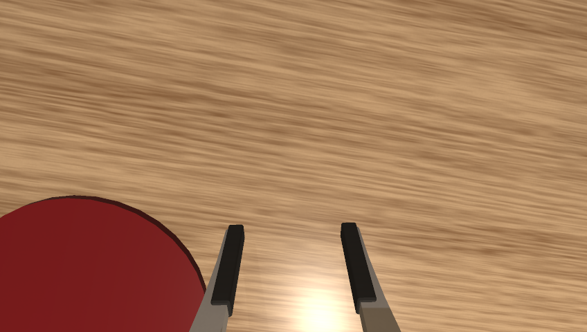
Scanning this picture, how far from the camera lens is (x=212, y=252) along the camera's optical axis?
13.3 centimetres

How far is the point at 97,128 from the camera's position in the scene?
12.1 centimetres

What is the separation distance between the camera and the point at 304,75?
12.1 cm

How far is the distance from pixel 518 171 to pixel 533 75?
0.039 metres

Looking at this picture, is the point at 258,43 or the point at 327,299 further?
the point at 327,299

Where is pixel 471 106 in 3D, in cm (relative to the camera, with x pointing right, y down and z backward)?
(7.0, -2.3, -12.6)

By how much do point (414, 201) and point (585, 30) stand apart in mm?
91

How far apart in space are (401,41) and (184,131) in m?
0.089

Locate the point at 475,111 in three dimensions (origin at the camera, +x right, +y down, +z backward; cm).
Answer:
(7.2, -2.2, -12.6)

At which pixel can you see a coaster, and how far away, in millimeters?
[94, 270], 128 millimeters

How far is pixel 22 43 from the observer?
0.114 m

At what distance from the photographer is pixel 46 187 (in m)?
0.125

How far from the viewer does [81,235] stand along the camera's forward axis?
125mm

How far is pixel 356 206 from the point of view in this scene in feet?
0.434

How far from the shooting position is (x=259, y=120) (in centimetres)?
12.3
